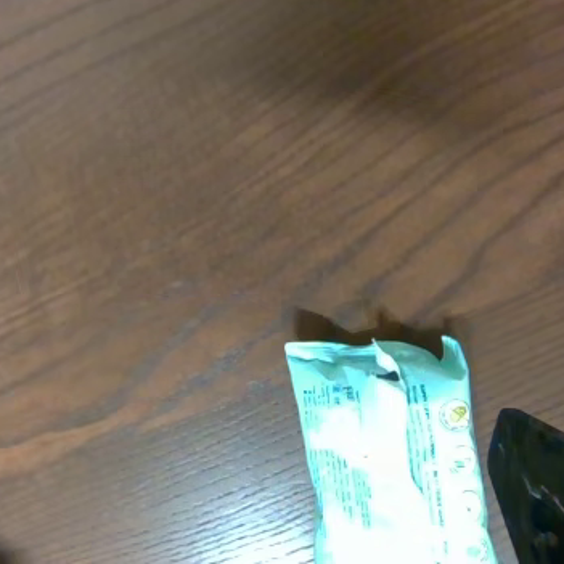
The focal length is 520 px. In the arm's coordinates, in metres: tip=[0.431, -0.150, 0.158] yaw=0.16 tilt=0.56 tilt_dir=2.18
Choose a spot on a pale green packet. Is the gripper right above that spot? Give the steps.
Pale green packet: pixel (383, 397)
Going straight down, the gripper lands at: (301, 373)
Offset right in the image ≈ 0.034 m
Offset up in the image ≈ -0.008 m
Image right, in the arm's axes = (cos(yaw), sin(yaw)) = (cos(0.16), sin(0.16)) = (0.987, 0.159)
Image up, in the arm's axes = (-sin(yaw), cos(yaw)) = (-0.159, 0.987)
Move = offset right × image right + offset up × image up = 0.034 × (0.987, 0.159) + (-0.008) × (-0.159, 0.987) = (0.035, -0.002) m
New position = tip + move = (0.431, -0.150) + (0.035, -0.002) = (0.466, -0.152) m
Distance to move = √(0.035² + (-0.002)²) = 0.035 m
Lined up (within 0.02 m)? 0.035 ≥ 0.02, so no
